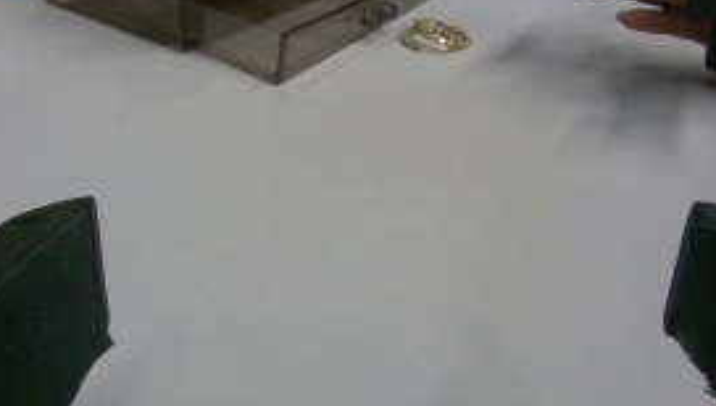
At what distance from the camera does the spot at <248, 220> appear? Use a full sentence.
The spot at <248, 220> is at a depth of 23.3 cm.

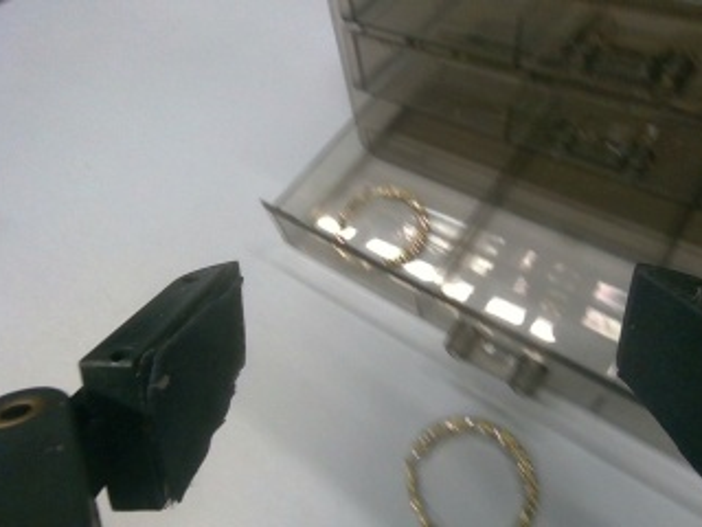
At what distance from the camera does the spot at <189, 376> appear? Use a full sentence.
The spot at <189, 376> is at a depth of 7.5 cm.

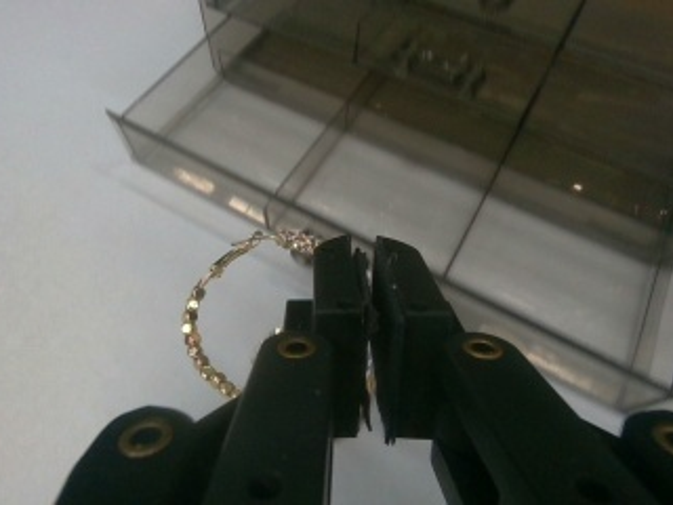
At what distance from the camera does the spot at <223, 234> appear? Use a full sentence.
The spot at <223, 234> is at a depth of 19.1 cm.

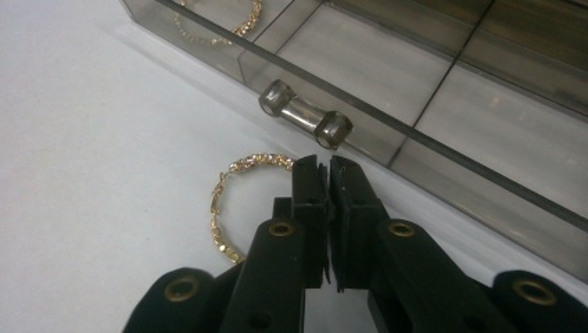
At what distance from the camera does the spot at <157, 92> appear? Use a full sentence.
The spot at <157, 92> is at a depth of 13.8 cm.

